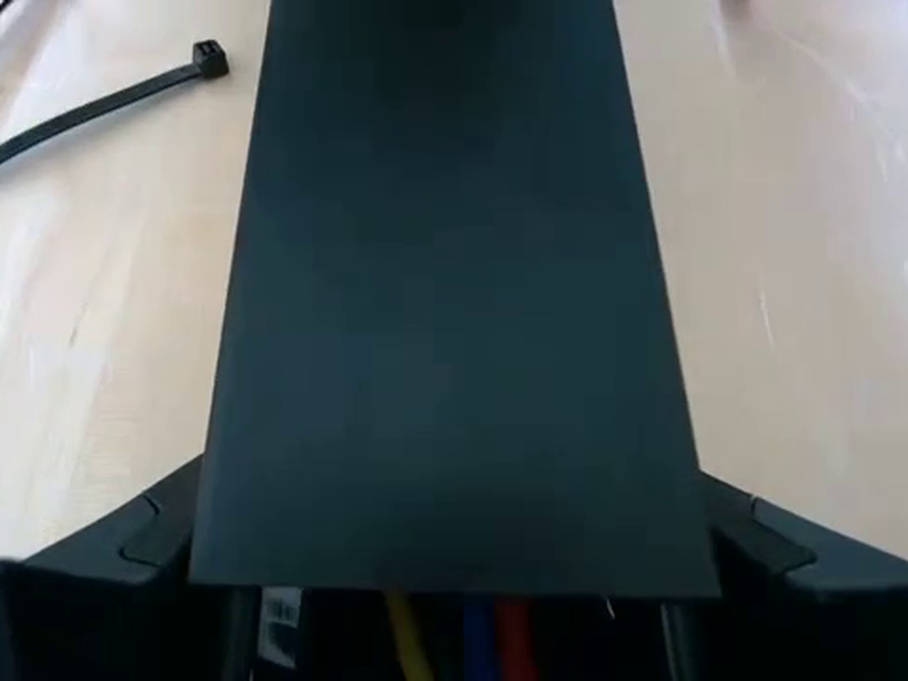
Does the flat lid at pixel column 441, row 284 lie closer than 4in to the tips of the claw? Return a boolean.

True

